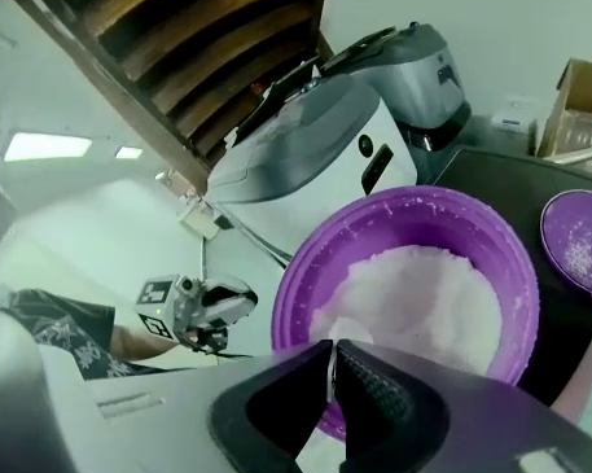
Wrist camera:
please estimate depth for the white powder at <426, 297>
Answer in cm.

13.9

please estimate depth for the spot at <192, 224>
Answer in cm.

344.4

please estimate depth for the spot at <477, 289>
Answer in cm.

10.7

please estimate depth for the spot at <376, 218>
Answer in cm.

16.2

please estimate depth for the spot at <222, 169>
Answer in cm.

52.3

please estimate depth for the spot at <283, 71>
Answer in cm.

130.6

